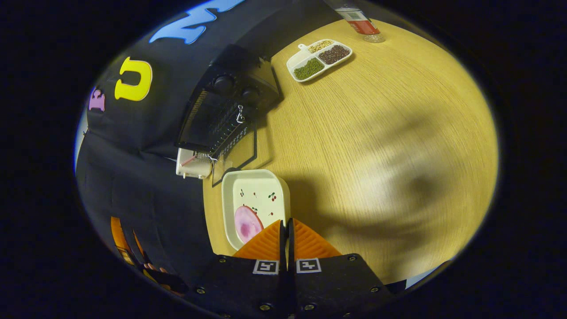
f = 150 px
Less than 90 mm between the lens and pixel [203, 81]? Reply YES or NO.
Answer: NO
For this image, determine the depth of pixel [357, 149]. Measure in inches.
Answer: 7.0 in
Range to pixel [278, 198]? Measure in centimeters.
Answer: 16.6 cm
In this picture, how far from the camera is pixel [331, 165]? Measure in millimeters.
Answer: 203 mm
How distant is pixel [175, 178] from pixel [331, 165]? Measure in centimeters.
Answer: 112.7 cm
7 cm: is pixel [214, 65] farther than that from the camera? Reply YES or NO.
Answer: YES
